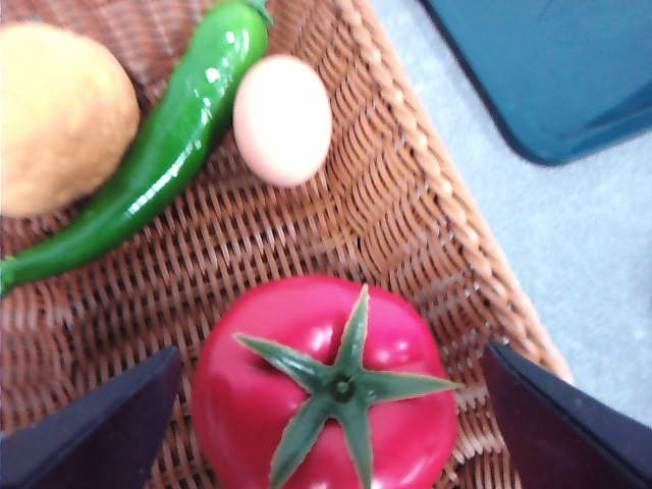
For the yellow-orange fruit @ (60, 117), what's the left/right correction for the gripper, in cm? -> 9.8 centimeters to the left.
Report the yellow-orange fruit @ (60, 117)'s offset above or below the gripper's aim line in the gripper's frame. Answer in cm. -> Shift 5.6 centimeters up.
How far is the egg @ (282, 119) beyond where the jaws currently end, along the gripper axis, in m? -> Roughly 0.097 meters ahead of the tips.
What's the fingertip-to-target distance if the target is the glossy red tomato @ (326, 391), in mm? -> roughly 11 millimeters
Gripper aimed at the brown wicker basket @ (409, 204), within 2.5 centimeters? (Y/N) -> N.
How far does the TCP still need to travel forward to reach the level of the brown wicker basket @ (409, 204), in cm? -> I'd say 7.5 centimeters.
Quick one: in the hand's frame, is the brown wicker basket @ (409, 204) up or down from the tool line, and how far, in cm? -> Move 2.1 centimeters up.
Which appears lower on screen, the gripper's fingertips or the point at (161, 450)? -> The point at (161, 450) is lower in the photo.
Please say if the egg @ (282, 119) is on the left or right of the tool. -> left
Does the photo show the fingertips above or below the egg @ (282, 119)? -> The fingertips appear below the egg @ (282, 119) in the photo.
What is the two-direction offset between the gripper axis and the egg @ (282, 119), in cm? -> The gripper should go 2.3 centimeters to the left and 5.2 centimeters up.
